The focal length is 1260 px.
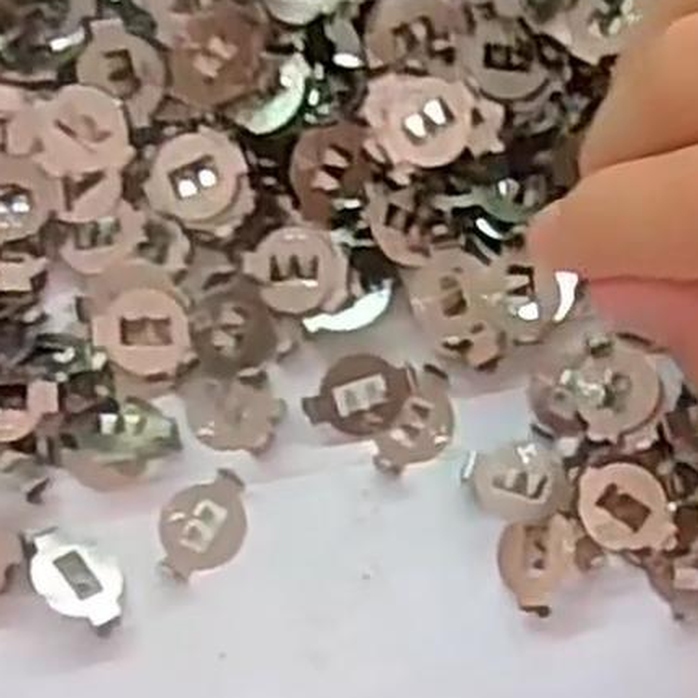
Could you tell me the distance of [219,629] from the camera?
0.24 meters

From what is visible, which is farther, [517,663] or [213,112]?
[213,112]

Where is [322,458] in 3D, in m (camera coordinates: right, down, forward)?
(-0.005, 0.022, 0.249)

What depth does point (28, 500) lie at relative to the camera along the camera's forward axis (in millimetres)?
248

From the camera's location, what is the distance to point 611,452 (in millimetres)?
245

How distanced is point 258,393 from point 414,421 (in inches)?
1.24

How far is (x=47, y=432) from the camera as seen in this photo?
251 millimetres

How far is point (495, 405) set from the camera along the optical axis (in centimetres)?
25.2

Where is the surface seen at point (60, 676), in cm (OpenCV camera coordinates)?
(-5.4, 6.2, 23.9)

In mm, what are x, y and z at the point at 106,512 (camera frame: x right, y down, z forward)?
(-47, 32, 249)

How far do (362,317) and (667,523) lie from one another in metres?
0.07

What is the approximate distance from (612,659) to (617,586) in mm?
14

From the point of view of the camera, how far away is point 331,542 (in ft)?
0.80

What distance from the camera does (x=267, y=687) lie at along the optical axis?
0.24m

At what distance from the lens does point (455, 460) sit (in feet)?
0.81

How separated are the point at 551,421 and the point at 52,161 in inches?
4.41

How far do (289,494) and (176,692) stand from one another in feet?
0.14

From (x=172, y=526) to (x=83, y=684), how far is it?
0.03 meters

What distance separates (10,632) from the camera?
9.50 inches
